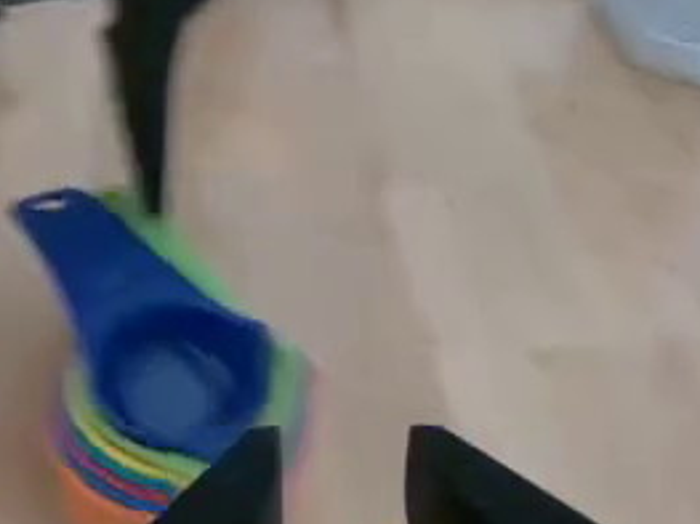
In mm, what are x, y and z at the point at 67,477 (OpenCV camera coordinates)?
(-84, 64, 245)

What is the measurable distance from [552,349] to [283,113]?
0.175 metres

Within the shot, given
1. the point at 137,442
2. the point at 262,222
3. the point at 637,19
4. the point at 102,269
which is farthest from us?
the point at 637,19

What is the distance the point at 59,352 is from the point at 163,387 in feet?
0.304

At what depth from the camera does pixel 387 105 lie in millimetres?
461

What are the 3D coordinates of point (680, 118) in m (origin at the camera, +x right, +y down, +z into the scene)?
(0.182, -0.079, 0.508)

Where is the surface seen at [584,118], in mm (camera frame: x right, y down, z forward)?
(125, -77, 490)

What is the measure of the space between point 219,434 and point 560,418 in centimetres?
16.7

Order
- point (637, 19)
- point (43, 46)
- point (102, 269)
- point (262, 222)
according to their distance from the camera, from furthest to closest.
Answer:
point (637, 19)
point (43, 46)
point (262, 222)
point (102, 269)

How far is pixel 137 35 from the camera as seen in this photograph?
279 millimetres

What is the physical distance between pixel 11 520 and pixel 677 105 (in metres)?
0.420

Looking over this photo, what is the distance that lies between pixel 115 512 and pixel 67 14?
309 mm

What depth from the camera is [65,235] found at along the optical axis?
27.8 cm

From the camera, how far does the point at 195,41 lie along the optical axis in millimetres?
463

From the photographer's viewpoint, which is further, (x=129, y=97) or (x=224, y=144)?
(x=224, y=144)

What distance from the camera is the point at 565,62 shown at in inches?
20.48

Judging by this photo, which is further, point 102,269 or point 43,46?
point 43,46

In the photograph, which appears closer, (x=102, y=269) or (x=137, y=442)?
(x=137, y=442)

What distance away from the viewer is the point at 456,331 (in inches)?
14.63

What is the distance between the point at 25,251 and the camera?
1.141ft

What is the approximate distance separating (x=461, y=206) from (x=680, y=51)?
0.188 meters

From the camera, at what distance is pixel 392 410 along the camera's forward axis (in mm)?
338

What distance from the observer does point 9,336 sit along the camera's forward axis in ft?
1.048
